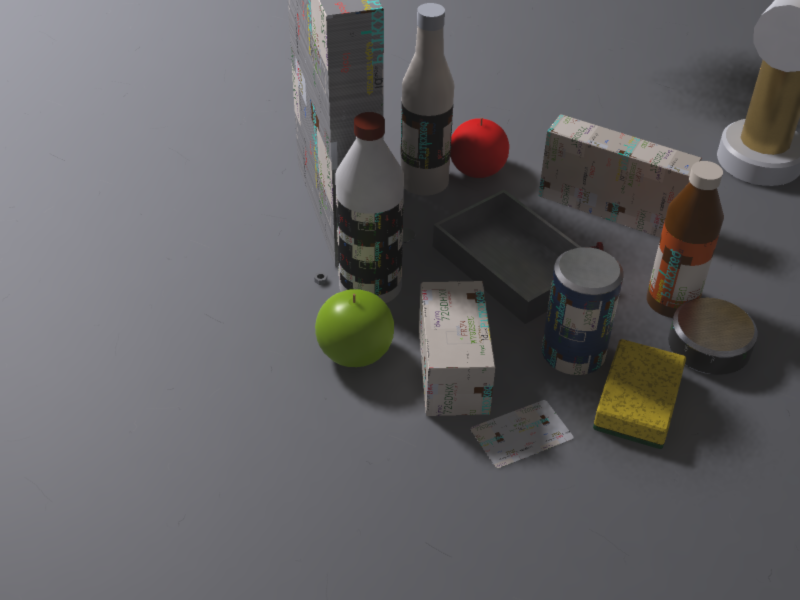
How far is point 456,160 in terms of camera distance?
1.28 metres

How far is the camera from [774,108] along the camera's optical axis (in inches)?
49.26

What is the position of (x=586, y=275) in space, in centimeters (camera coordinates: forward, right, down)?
(100.3, 17.7, -2.3)

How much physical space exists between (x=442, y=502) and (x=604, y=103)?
0.69 m

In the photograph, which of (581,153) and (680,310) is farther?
(581,153)

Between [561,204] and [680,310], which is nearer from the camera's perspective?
[680,310]

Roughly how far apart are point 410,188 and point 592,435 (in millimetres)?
411

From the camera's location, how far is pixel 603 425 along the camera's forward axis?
101.5cm

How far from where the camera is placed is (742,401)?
105.4 cm

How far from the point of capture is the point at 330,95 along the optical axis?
3.377ft

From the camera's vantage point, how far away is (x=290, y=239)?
1.22 metres

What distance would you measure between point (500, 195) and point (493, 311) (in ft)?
0.54

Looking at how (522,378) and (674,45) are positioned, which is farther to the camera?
(674,45)

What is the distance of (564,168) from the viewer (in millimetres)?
1239

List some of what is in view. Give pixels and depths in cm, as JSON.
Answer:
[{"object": "box", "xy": [333, 90], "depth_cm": 102.7}, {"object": "bottle", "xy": [370, 212], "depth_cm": 105.3}]

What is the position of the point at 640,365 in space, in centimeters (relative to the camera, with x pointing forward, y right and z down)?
(104.8, 23.8, 6.5)

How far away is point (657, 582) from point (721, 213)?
14.79 inches

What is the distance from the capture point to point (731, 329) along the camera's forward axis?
107.7 centimetres
